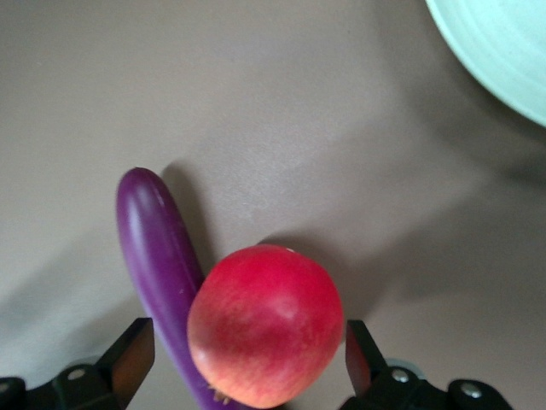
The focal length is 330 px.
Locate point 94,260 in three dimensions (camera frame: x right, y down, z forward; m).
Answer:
(-0.136, 0.040, 0.246)

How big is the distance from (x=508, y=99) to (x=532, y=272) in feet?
0.306

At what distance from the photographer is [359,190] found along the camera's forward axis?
0.624 ft

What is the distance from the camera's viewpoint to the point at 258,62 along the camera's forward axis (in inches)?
7.76

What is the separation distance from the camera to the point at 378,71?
17.9 centimetres

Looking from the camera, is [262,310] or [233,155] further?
[233,155]

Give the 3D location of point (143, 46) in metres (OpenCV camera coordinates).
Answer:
(-0.087, -0.105, 0.216)

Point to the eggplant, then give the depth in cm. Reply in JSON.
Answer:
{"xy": [158, 265], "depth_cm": 18.1}

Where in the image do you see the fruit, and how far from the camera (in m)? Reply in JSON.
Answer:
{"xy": [264, 325], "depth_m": 0.144}

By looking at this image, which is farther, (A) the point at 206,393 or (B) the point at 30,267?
(B) the point at 30,267

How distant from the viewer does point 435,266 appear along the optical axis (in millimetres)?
184

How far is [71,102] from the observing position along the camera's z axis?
0.773 ft

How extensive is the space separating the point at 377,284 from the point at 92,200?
0.676 ft

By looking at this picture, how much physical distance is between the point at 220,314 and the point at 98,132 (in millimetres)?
165

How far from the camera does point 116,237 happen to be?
9.40 inches

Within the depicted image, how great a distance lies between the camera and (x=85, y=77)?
0.756ft

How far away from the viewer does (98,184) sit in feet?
0.780

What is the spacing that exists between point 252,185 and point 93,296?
0.155 m

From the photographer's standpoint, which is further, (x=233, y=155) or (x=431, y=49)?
(x=233, y=155)
